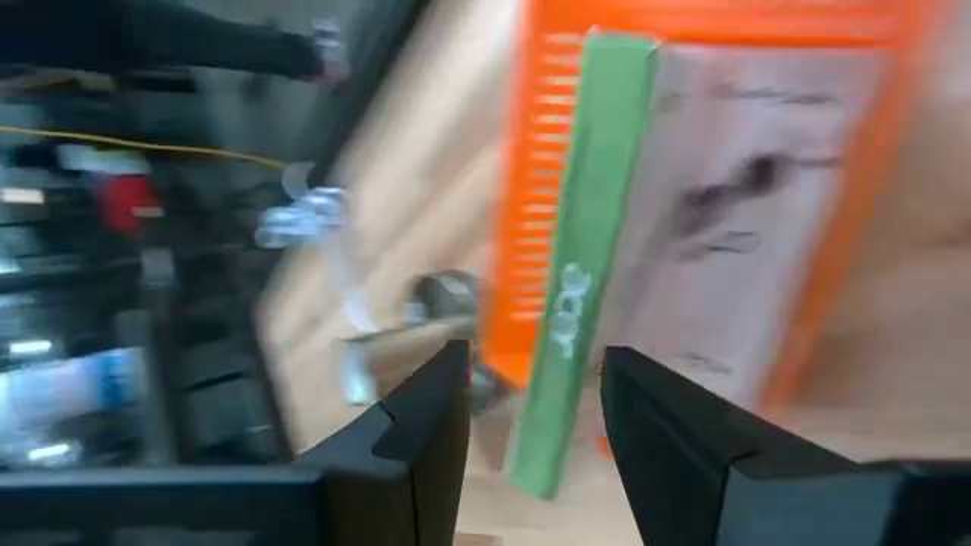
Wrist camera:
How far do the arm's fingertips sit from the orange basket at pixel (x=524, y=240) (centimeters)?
Around 9.8 centimeters to the orange basket at pixel (x=524, y=240).

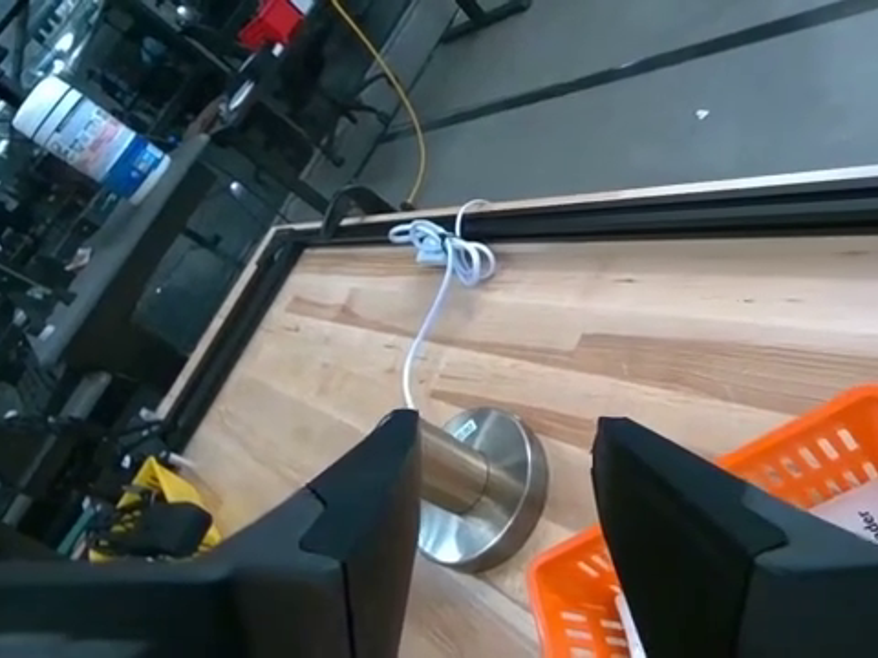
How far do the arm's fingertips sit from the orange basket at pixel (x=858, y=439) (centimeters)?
Around 16.5 centimeters to the orange basket at pixel (x=858, y=439).

